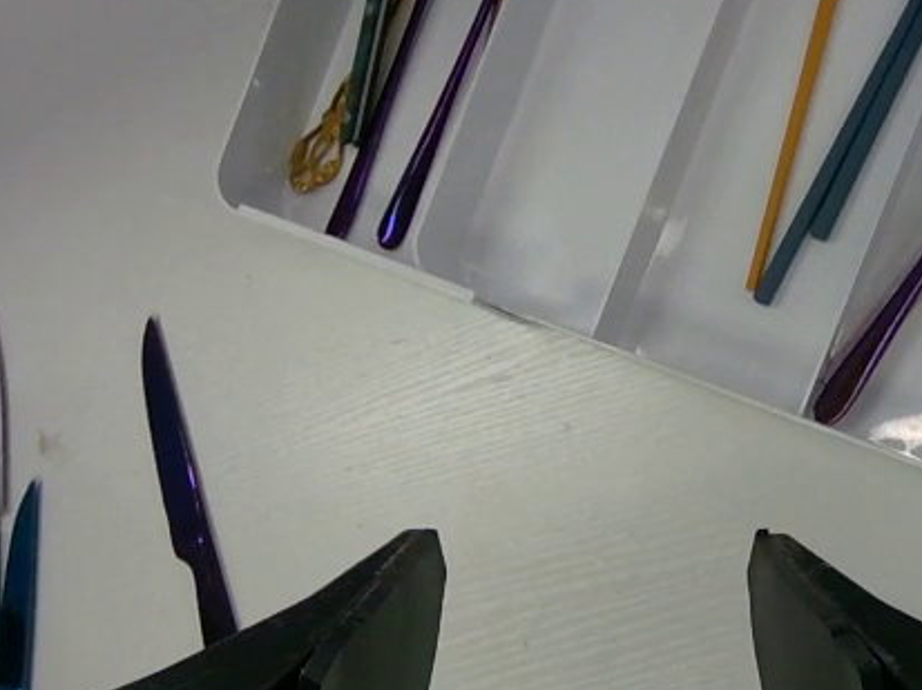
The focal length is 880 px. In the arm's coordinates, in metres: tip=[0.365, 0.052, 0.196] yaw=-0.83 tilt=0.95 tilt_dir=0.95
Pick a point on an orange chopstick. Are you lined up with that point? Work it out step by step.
Orange chopstick: pixel (811, 83)
Where the gripper would land if it went straight down: (745, 514)
Offset right in the picture ≈ 0.030 m
Offset up in the picture ≈ 0.161 m
Picture right, in the arm's axes = (cos(yaw), sin(yaw)) = (cos(-0.83), sin(-0.83)) = (0.675, -0.738)
Picture up, in the arm's axes = (-sin(yaw), cos(yaw)) = (0.738, 0.675)
Move = offset right × picture right + offset up × picture up = 0.030 × (0.675, -0.738) + 0.161 × (0.738, 0.675) = (0.139, 0.087) m
Target = tip + move = (0.365, 0.052) + (0.139, 0.087) = (0.504, 0.139) m
Distance to move = √(0.139² + 0.087²) = 0.164 m
Lined up (within 0.02 m)? 0.164 ≥ 0.02, so no
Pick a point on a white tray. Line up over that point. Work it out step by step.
White tray: pixel (559, 315)
Where the gripper would land if it went straight down: (745, 514)
Offset right in the picture ≈ -0.073 m
Offset up in the picture ≈ 0.080 m
Picture right, in the arm's axes = (cos(yaw), sin(yaw)) = (cos(-0.83), sin(-0.83)) = (0.675, -0.738)
Picture up, in the arm's axes = (-sin(yaw), cos(yaw)) = (0.738, 0.675)
Move = offset right × picture right + offset up × picture up = -0.073 × (0.675, -0.738) + 0.080 × (0.738, 0.675) = (0.010, 0.108) m
Target = tip + move = (0.365, 0.052) + (0.010, 0.108) = (0.375, 0.160) m
Distance to move = √(0.010² + 0.108²) = 0.108 m
Lined up already (within 0.02 m)? 0.108 ≥ 0.02, so no
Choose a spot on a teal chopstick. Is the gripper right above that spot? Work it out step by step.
Teal chopstick: pixel (878, 83)
Where the gripper would land if it went straight down: (745, 514)
Offset right in the picture ≈ 0.053 m
Offset up in the picture ≈ 0.157 m
Picture right, in the arm's axes = (cos(yaw), sin(yaw)) = (cos(-0.83), sin(-0.83)) = (0.675, -0.738)
Picture up, in the arm's axes = (-sin(yaw), cos(yaw)) = (0.738, 0.675)
Move = offset right × picture right + offset up × picture up = 0.053 × (0.675, -0.738) + 0.157 × (0.738, 0.675) = (0.152, 0.067) m
Target = tip + move = (0.365, 0.052) + (0.152, 0.067) = (0.517, 0.119) m
Distance to move = √(0.152² + 0.067²) = 0.166 m
Lined up (within 0.02 m)? 0.166 ≥ 0.02, so no
